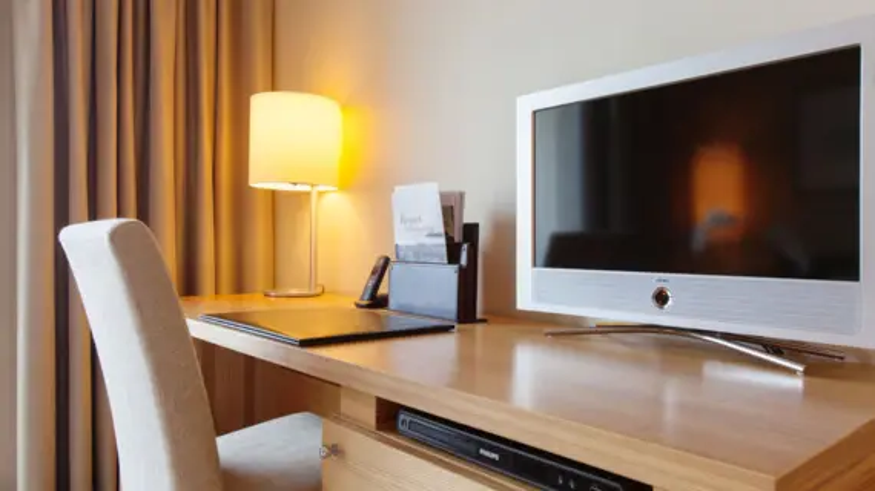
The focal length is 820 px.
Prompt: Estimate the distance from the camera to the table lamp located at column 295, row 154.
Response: 206 centimetres

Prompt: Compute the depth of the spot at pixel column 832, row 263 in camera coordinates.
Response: 115 centimetres

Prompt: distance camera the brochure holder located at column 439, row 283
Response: 165 centimetres

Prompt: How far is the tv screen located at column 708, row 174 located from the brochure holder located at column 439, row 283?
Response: 59 centimetres

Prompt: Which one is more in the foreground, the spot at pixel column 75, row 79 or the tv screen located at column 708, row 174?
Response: the tv screen located at column 708, row 174

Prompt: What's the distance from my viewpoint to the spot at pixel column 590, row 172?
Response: 143 centimetres

